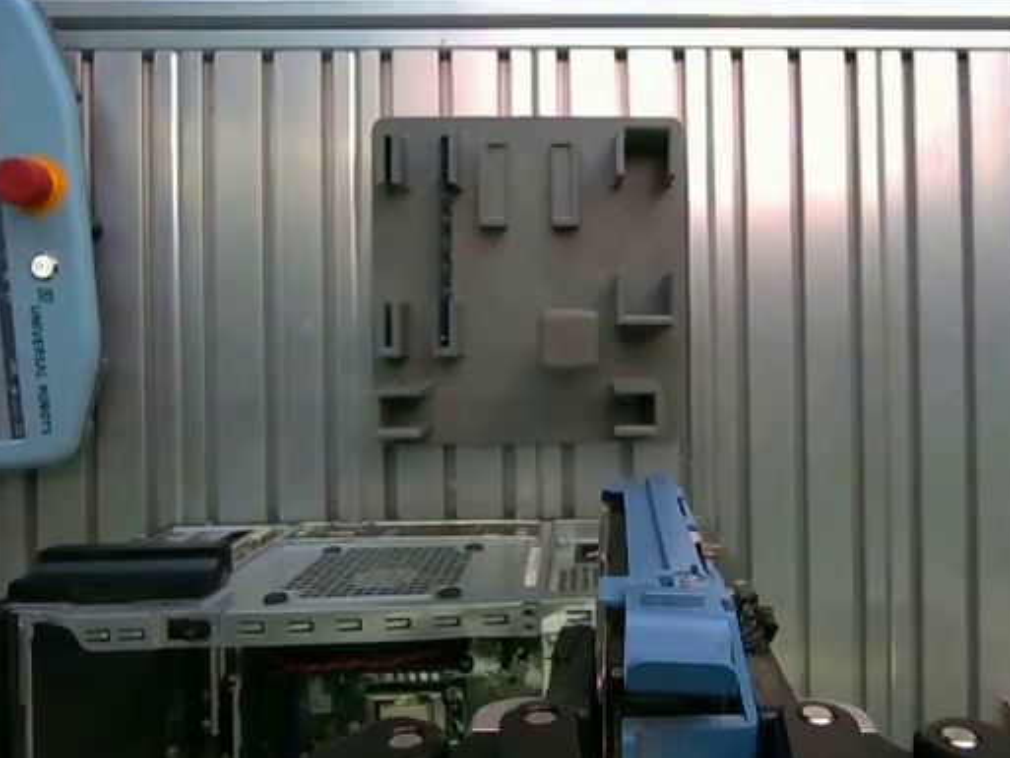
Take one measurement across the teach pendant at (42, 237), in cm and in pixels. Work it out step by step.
Physical size ≈ 28.0 cm
Edges: (42, 14), (42, 465)
Size in pixels = 465 − 14 = 451 px
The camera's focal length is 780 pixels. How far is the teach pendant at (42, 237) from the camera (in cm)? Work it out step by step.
Distance from the camera = focal length × physical size / size in pixels = 780 × 28.0 / 451 = 48.4 cm
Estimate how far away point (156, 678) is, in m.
0.489
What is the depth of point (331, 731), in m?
0.502
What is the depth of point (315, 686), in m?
0.503
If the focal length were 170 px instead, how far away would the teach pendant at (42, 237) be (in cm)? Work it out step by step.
Distance from the camera = focal length × physical size / size in pixels = 170 × 28.0 / 451 = 10.6 cm
